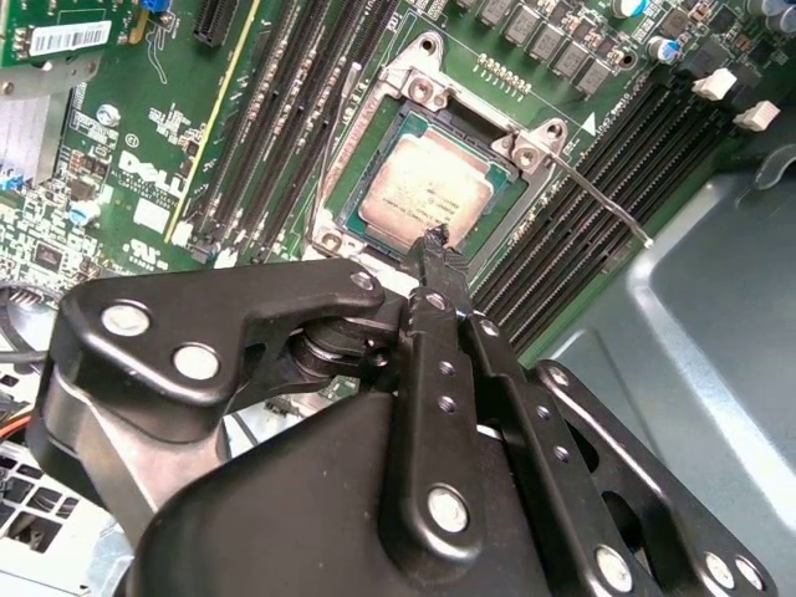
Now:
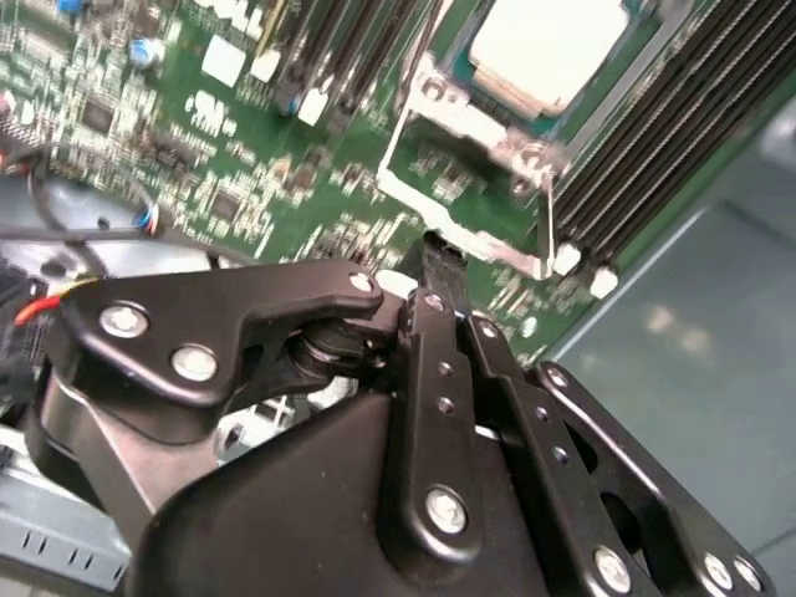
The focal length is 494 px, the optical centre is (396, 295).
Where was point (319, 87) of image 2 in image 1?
[233, 241]
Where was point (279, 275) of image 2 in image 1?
on the gripper
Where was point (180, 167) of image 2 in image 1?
hidden
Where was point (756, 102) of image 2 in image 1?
[619, 245]
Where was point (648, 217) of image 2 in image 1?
[536, 333]
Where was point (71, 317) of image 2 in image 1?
on the gripper
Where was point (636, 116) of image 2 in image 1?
[515, 256]
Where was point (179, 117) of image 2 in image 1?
[119, 257]
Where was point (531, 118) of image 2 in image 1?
hidden
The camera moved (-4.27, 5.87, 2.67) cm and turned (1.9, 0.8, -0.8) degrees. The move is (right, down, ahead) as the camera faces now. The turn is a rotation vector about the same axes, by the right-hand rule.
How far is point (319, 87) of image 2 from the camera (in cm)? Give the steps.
In image 1: (233, 241)
Lens distortion: small
Corrected for the turn = (233, 241) rotated by (-1.9, -0.8, 0.8) degrees = (227, 255)
Shift in y = 255 - 87 = 168 px
Pixels from centre = 255 - 295 = -40 px
Depth = (focal length × move down - pixels from centre × move ahead) / shift = (494 × 5.87 - (-40) × 2.67) / 168 = (2899.78 - (-106.8)) / 168 = 3006.58 / 168 = 17.9 cm
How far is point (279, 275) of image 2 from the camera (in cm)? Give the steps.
In image 1: it moves with the camera, so can't triangulate
Depth ≈ 10.0 cm
